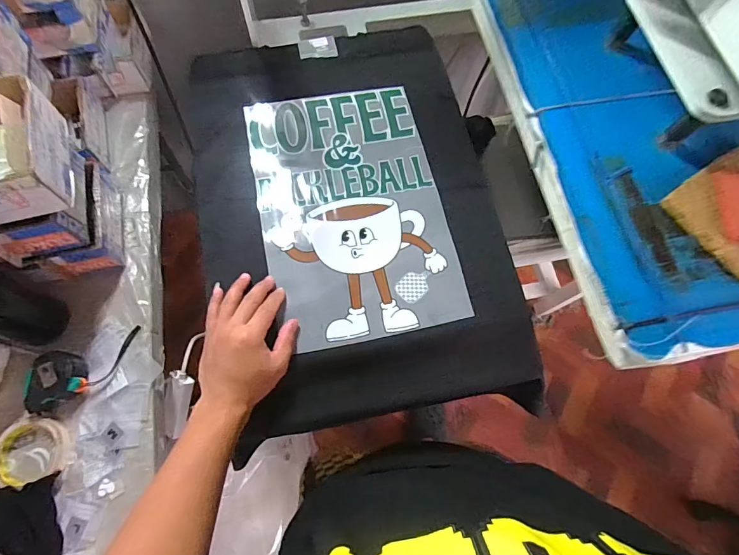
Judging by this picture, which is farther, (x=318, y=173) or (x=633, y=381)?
(x=633, y=381)

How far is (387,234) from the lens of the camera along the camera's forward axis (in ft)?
1.792

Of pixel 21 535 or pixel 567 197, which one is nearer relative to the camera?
pixel 567 197

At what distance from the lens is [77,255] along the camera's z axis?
598 mm

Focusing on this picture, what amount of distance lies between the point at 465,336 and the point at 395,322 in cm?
9.4

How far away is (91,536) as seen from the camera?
524 millimetres

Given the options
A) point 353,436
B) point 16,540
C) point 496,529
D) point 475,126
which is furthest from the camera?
point 353,436

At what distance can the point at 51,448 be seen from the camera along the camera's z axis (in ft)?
1.804

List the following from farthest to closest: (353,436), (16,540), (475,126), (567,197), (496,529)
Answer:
(353,436) > (475,126) > (16,540) > (567,197) > (496,529)

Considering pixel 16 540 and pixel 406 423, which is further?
pixel 406 423

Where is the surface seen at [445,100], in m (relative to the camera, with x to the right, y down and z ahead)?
(0.116, -0.275, 0.629)

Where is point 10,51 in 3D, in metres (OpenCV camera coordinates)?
(-0.490, -0.308, 0.528)

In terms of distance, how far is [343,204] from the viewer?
0.560m

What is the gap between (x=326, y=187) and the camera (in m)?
0.566

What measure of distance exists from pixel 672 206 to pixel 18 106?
0.764 metres

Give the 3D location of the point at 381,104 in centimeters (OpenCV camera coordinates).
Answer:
(1.7, -26.5, 61.7)

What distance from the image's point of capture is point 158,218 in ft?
2.308

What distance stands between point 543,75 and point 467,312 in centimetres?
30.3

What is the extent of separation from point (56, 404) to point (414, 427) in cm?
92.4

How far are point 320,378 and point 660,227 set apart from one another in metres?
0.408

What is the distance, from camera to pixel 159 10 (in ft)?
2.574

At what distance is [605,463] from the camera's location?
48.01 inches

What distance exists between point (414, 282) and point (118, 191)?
54.8 cm
